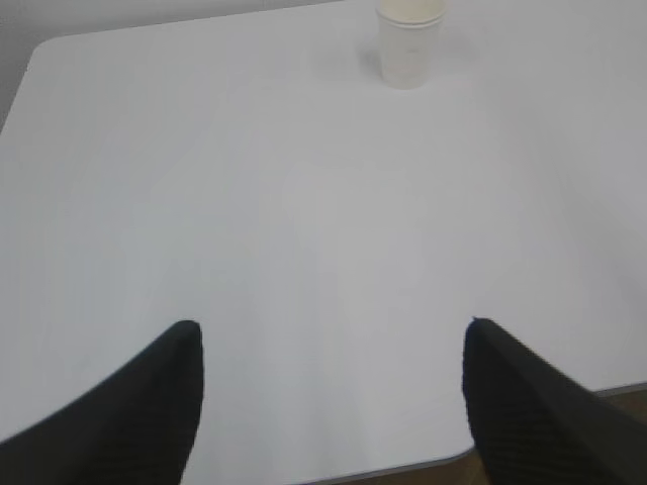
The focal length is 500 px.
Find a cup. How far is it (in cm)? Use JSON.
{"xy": [409, 22], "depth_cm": 49.6}
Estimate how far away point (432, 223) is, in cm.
44.0
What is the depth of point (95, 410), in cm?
8.0
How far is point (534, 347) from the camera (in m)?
0.362
